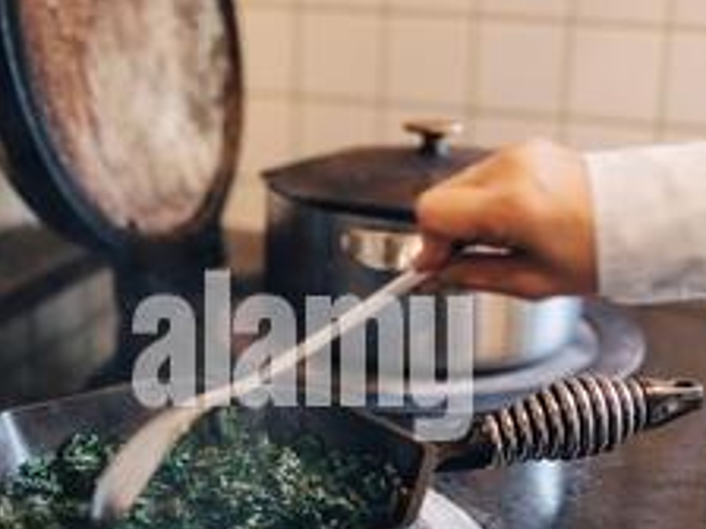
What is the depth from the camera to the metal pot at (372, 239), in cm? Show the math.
Edge pixels: (266, 193), (580, 303)
True size across the line of sight ≈ 26.9 cm
Size in pixels = sqrt((580 - 266)^2 + (303 - 193)^2) = 333 px
Focal length ≈ 1280 px
Depth = focal length * true size / size in pixels = 1280 * 26.9 / 333 = 103.4 cm
